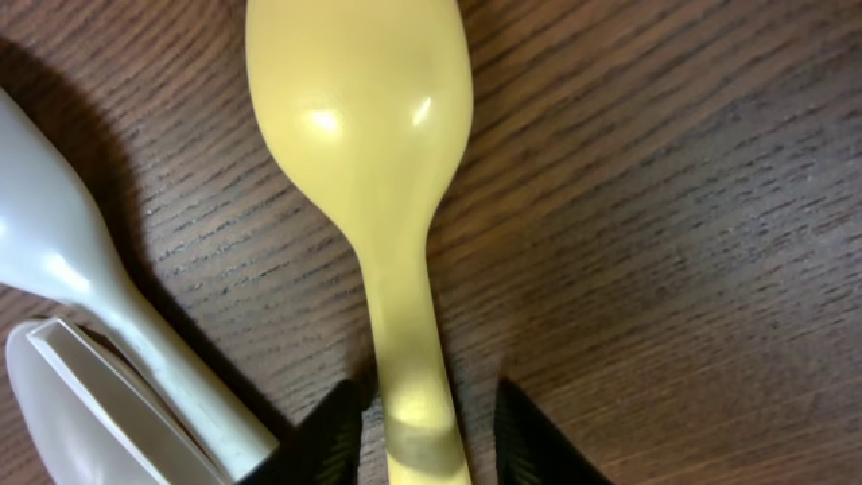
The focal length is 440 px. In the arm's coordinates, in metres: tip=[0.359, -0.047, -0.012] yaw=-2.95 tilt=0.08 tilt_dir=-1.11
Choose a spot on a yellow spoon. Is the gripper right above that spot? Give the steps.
Yellow spoon: pixel (360, 81)
Going straight down, the gripper lands at: (426, 401)
Gap right in the image ≈ -0.010 m
Gap up in the image ≈ 0.065 m
Image right, in the arm's axes = (cos(yaw), sin(yaw)) = (cos(-2.95), sin(-2.95)) = (-0.982, -0.190)
Image up, in the arm's axes = (-sin(yaw), cos(yaw)) = (0.190, -0.982)
Move = gap right · image right + gap up · image up = -0.010 · (-0.982, -0.190) + 0.065 · (0.190, -0.982) = (0.022, -0.062) m
Target = tip + move = (0.359, -0.047) + (0.022, -0.062) = (0.381, -0.109) m
Length of the move = √(0.022² + (-0.062)²) = 0.066 m
Lined up (within 0.02 m)? 0.066 ≥ 0.02, so no
